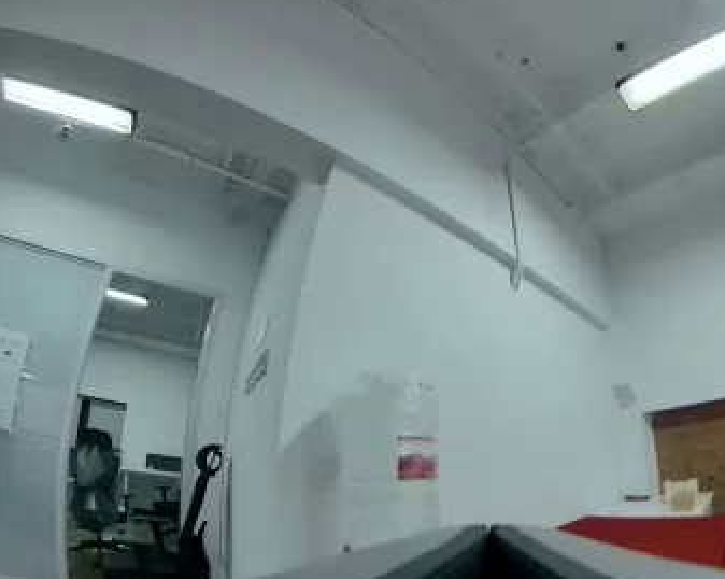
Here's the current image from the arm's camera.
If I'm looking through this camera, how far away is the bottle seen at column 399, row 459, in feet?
Approximately 2.1 ft
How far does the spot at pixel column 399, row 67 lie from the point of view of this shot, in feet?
Approximately 5.5 ft
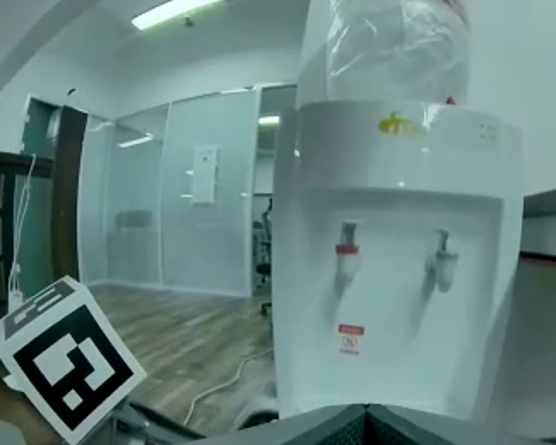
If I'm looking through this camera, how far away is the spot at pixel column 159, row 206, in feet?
Approximately 11.3 ft
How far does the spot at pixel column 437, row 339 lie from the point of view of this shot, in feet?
Approximately 0.8 ft
